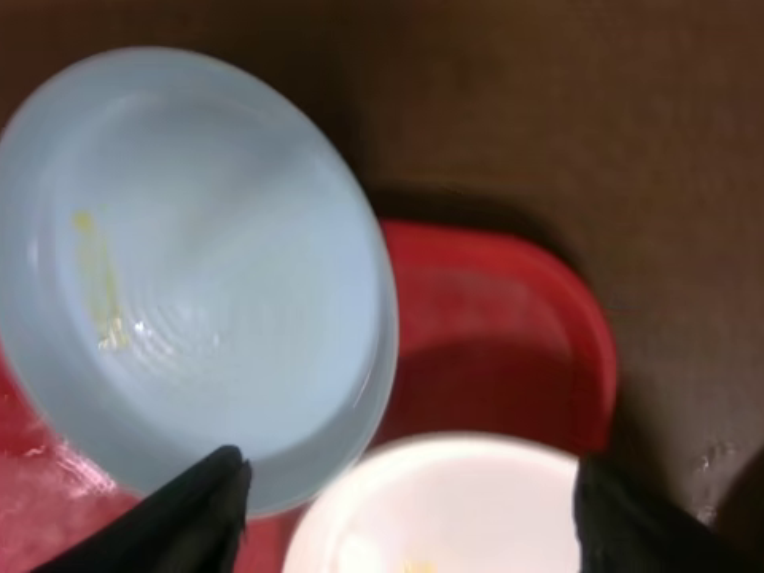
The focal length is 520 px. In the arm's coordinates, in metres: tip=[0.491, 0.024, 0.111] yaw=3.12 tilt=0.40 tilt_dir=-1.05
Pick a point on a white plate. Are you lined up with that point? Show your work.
White plate: at (187, 279)
Spot straight below the gripper: (470, 349)
Offset right in the image ~ -0.121 m
Offset up in the image ~ 0.025 m
Image right, in the arm's axes = (cos(yaw), sin(yaw)) = (cos(3.12), sin(3.12)) = (-1.000, 0.022)
Image up, in the arm's axes = (-sin(yaw), cos(yaw)) = (-0.022, -1.000)
Move = offset right * image right + offset up * image up = -0.121 * (-1.000, 0.022) + 0.025 * (-0.022, -1.000) = (0.120, -0.028) m
New position = tip + move = (0.491, 0.024) + (0.120, -0.028) = (0.611, -0.004) m
Distance to move = sqrt(0.120**2 + (-0.028)**2) = 0.123 m
Lined up (within 0.02 m)? 0.123 >= 0.02, so no
